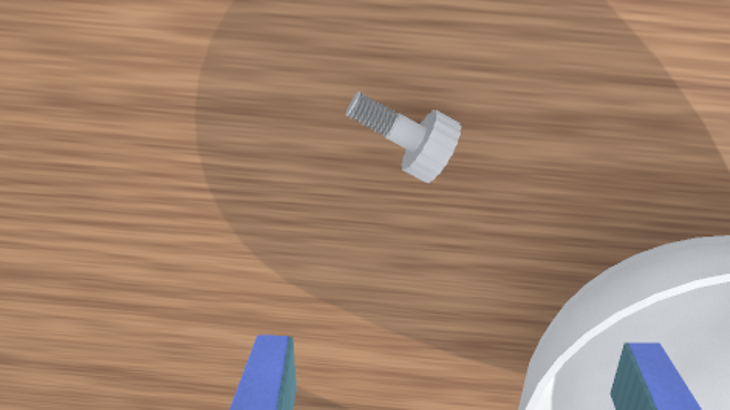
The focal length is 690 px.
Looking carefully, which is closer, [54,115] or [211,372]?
[54,115]

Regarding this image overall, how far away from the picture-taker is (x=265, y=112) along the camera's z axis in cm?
25.4

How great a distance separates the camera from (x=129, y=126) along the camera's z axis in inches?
10.25

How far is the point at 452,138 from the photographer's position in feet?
0.768

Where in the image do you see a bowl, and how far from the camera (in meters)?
(721, 344), 0.292 meters

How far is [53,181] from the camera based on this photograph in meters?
0.274

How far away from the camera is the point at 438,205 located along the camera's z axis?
27.0 cm

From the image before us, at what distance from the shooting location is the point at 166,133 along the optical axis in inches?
10.28

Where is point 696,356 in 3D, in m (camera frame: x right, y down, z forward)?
(0.142, 0.065, 0.296)

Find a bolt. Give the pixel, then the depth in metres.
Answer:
(418,140), 0.239 metres

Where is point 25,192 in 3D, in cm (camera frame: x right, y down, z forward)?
(-13.5, -0.5, 27.7)

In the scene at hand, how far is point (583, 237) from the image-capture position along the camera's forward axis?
0.898 feet

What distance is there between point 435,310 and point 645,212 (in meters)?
0.093

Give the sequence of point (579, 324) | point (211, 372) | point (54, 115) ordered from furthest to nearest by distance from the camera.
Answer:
point (211, 372), point (54, 115), point (579, 324)

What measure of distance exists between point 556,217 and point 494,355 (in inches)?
2.91

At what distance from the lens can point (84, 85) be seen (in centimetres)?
25.3

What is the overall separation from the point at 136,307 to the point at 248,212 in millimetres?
73

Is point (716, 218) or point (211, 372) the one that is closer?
point (716, 218)

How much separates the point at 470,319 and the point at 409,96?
0.105 m
